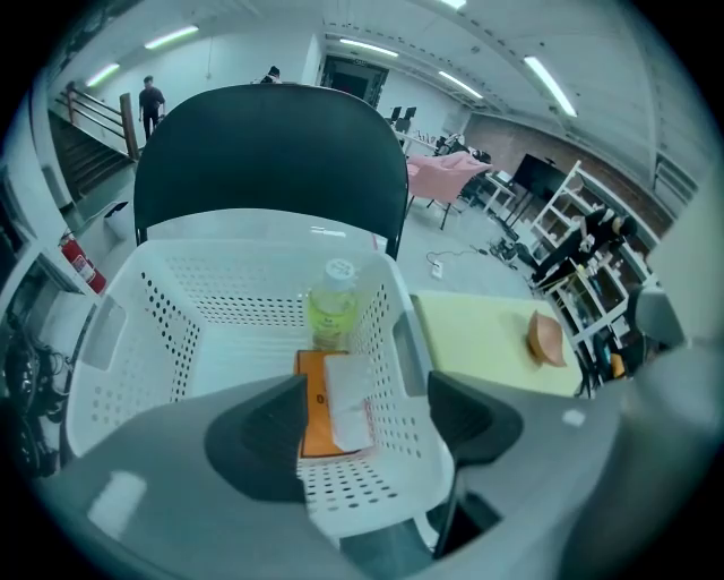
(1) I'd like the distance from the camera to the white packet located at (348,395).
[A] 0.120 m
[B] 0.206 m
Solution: B
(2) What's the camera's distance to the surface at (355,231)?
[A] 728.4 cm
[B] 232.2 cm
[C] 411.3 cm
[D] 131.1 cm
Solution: D
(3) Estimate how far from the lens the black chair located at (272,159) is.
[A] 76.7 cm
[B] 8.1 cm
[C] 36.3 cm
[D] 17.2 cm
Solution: D
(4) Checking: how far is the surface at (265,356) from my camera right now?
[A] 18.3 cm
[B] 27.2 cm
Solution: B
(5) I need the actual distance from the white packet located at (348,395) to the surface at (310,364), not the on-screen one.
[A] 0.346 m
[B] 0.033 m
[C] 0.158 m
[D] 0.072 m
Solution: D
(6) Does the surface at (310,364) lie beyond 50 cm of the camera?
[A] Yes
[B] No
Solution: B
